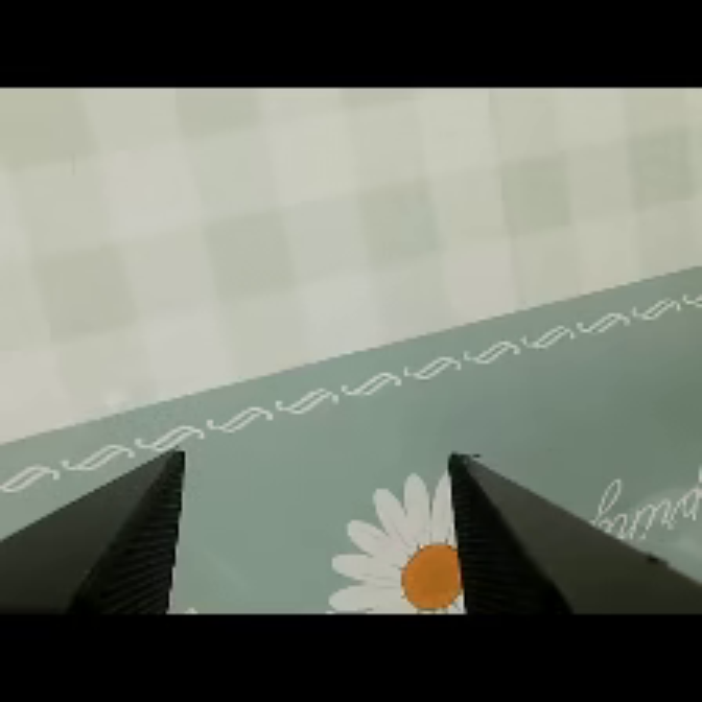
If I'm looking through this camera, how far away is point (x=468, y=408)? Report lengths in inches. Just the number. 15.9
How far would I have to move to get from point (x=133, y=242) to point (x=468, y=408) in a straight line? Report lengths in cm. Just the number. 19.2
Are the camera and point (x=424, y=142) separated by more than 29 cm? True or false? true
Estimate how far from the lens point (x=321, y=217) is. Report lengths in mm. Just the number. 370
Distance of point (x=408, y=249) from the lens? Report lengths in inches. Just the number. 15.1
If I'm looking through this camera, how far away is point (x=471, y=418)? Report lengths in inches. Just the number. 15.9
